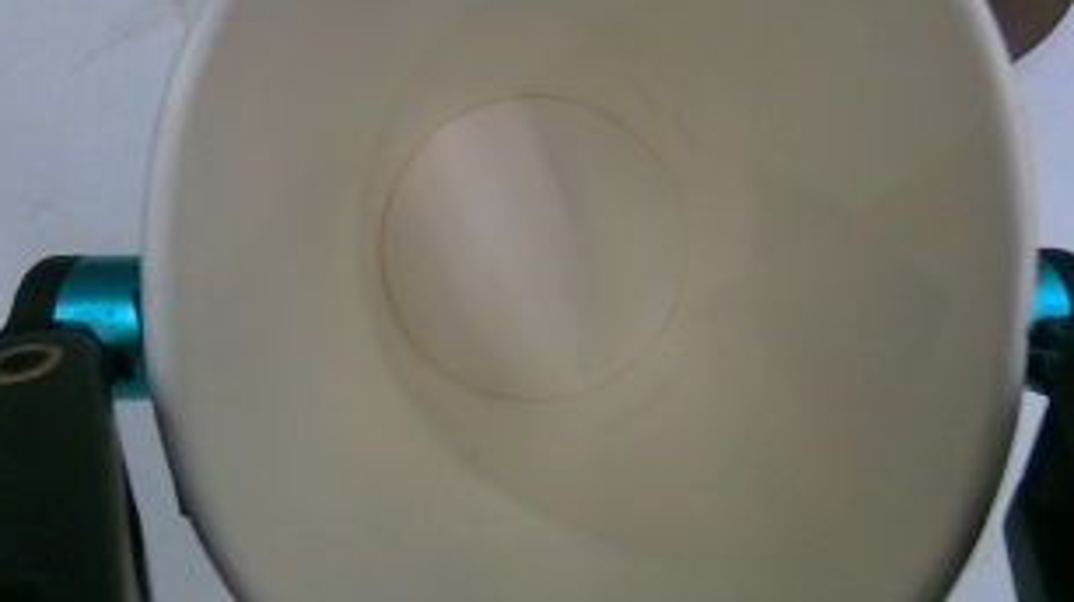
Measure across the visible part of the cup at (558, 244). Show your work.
True span ≈ 8.4 cm
Edge pixels: (148, 244), (1033, 244)
Span in pixels = 1033 - 148 = 885 px
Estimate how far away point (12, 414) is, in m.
0.06
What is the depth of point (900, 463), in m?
0.07
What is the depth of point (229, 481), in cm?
7.0
